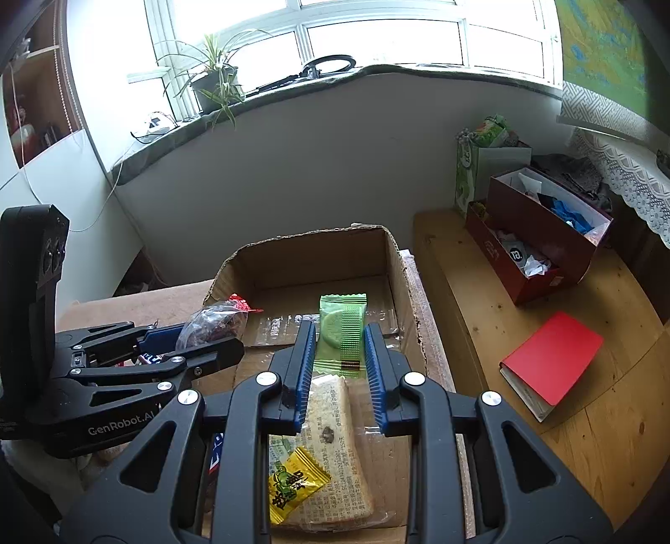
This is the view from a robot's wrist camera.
Which is closest to the camera between the green wrapped biscuit at column 341, row 331 and the box at column 318, row 260?
Answer: The green wrapped biscuit
Of the plant at column 214, row 84 and the bread-slice packet at column 335, row 440, which is a longer way from the camera?
Answer: The plant
How far into the scene is the surface at column 327, row 165, counting from the camera? A rough figure will do.
Answer: 0.66 m
i need the depth for the wooden table at column 482, row 314
A rough figure will do.
Answer: 0.48 m
Depth of the green bag at column 473, row 168 from the viewer? A rough figure will do.
Answer: 0.58 m
Depth to the surface at column 320, row 260, please. A rough figure will do.
Answer: 0.27 m
